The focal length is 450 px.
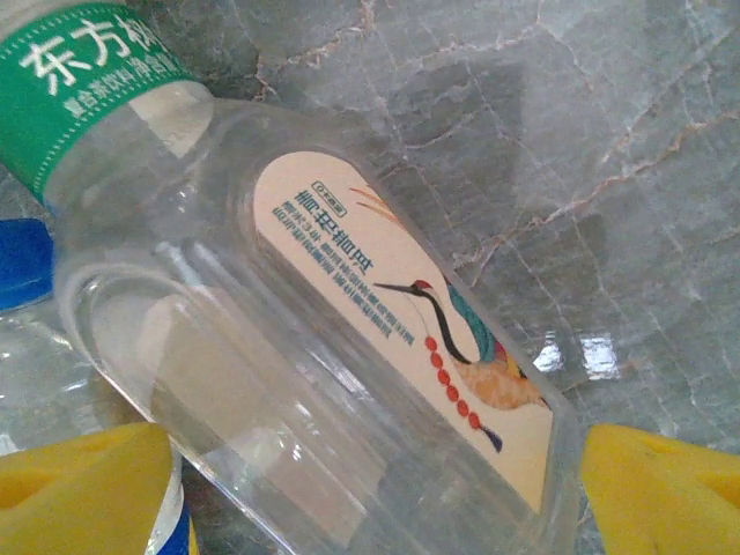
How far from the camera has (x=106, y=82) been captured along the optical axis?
0.266ft

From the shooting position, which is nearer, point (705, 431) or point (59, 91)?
point (59, 91)

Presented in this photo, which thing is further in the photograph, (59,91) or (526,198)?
(526,198)

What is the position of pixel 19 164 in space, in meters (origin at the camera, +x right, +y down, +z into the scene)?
(-0.066, -0.020, 0.083)

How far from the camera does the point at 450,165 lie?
0.116 metres

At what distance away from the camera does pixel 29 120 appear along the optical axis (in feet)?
0.259

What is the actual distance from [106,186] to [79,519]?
0.175ft

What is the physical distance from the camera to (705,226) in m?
0.110

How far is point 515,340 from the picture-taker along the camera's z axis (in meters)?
0.128

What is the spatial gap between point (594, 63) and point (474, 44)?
0.028 metres

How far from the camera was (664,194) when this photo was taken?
109 mm

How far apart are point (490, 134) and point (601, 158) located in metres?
0.027

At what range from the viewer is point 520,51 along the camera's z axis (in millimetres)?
105

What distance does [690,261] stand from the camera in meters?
0.113

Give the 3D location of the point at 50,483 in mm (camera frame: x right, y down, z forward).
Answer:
(-47, 31, 65)

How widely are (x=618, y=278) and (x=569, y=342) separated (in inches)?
0.86
